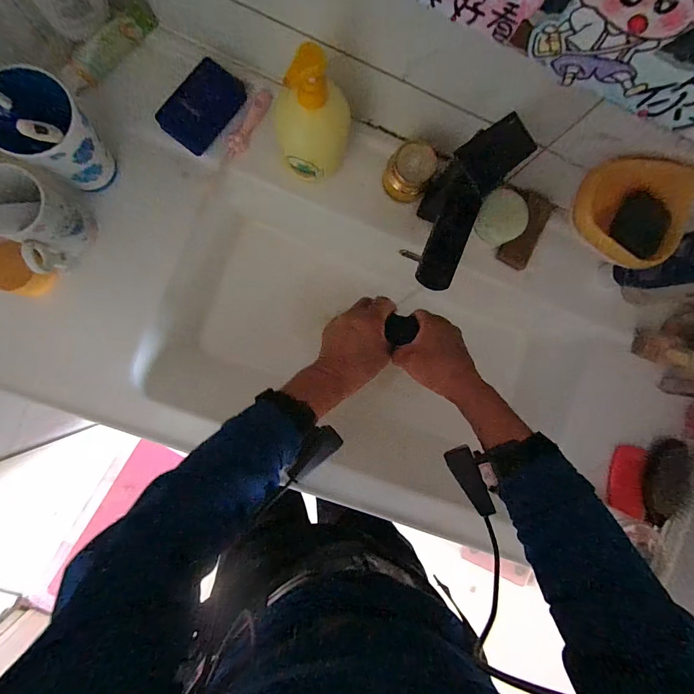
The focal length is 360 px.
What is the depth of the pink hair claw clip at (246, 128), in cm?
45.6
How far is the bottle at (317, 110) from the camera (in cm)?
39.0
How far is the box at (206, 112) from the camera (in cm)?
44.4
